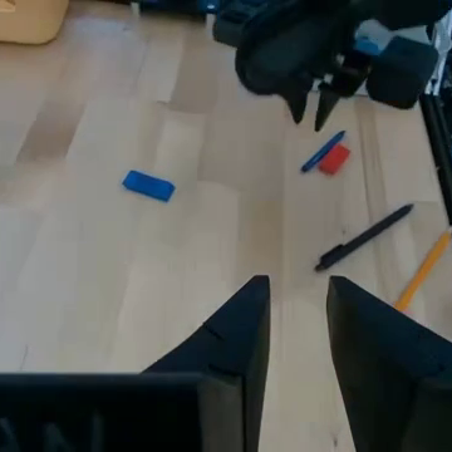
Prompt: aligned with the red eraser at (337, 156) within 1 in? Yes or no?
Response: no

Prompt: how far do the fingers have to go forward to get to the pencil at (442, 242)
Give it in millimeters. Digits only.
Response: 307

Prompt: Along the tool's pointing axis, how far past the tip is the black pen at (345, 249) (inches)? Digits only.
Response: 11

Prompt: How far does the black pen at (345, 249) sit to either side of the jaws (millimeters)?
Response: 74 right

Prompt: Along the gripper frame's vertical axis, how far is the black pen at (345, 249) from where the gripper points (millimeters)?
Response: 103 down

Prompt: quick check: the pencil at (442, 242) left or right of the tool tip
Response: right

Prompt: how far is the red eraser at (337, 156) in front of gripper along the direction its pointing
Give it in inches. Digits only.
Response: 15

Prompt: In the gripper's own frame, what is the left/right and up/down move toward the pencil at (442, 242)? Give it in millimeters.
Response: 183 right, 106 down

